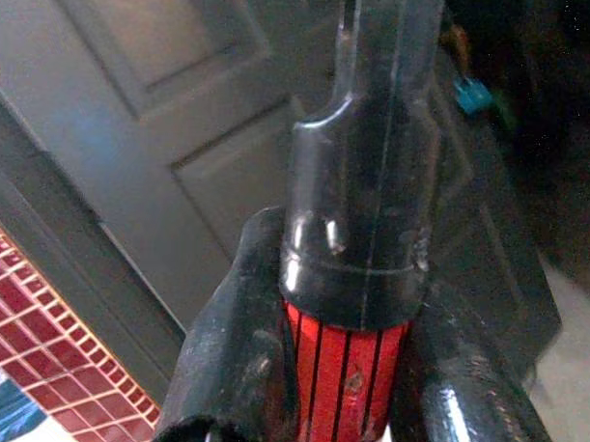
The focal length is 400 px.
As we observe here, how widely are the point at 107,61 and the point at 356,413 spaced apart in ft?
1.45

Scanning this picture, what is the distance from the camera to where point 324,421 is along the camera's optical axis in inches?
2.64

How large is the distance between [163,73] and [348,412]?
1.443 feet

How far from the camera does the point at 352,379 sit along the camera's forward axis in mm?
64

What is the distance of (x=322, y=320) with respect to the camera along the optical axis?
0.06 metres

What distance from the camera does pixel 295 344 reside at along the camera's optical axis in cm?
6.4

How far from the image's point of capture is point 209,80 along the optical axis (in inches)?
17.81

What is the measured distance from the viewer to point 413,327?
0.205ft

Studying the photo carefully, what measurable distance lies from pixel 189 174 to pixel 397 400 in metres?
0.43

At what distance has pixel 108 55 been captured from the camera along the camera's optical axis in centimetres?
40.5

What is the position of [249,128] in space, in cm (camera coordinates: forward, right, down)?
(48.5, -5.6, -11.3)

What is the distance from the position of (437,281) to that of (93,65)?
1.437ft

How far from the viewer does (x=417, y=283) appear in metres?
0.06

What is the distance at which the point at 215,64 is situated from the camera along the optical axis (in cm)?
45.1

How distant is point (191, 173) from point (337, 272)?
0.43m

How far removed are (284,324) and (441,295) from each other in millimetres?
26

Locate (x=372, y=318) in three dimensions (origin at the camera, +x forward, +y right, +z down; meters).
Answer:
(0.060, 0.012, 0.015)

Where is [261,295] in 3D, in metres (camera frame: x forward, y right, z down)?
(0.063, -0.005, 0.012)
